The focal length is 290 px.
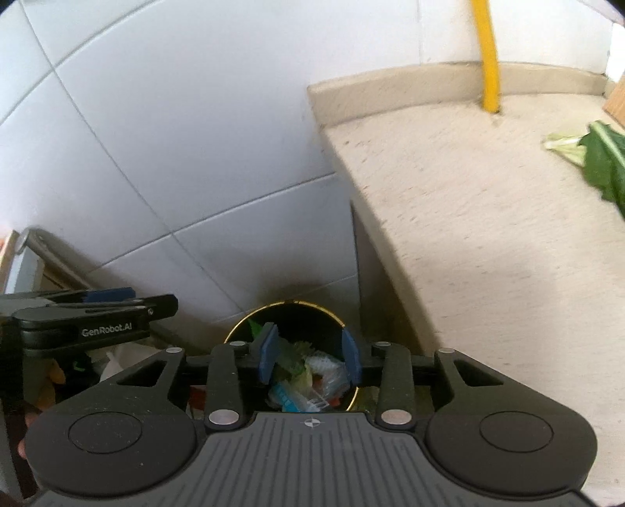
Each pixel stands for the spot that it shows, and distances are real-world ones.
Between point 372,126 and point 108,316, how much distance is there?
255 mm

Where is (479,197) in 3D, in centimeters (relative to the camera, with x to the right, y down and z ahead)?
(11.9, -4.7, 18.1)

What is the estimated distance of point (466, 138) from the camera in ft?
0.71

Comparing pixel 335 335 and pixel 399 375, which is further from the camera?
pixel 335 335

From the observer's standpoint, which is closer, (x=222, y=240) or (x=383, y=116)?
(x=383, y=116)

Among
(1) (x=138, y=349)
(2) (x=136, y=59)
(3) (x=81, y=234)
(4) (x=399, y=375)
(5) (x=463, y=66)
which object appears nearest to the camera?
(4) (x=399, y=375)

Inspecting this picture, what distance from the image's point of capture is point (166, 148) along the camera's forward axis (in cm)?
24.2

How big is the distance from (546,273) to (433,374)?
12.7 cm

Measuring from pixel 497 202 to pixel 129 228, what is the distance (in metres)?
0.37

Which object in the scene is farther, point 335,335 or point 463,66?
point 335,335

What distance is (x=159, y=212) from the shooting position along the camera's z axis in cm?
29.9

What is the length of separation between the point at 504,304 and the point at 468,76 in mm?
247

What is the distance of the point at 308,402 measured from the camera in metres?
0.49

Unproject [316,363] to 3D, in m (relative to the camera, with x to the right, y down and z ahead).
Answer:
(0.008, 0.192, 0.534)

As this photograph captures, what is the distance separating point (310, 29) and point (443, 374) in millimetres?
258

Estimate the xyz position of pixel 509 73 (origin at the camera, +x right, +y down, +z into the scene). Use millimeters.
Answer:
(235, -224, 231)

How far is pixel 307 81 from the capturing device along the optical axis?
0.749 feet

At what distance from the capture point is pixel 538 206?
16.6 cm

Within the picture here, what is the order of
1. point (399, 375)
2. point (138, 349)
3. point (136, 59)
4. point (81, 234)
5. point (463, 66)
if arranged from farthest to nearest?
point (138, 349) > point (81, 234) > point (463, 66) > point (136, 59) > point (399, 375)

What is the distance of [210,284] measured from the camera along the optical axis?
1.418ft

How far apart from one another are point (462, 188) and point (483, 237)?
0.04 metres

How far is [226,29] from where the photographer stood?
0.556ft

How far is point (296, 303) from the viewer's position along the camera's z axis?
45.8 centimetres
